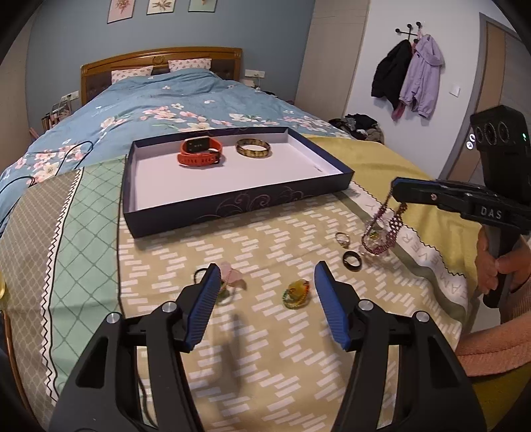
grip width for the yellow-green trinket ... 2.1 cm
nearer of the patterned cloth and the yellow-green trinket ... the patterned cloth
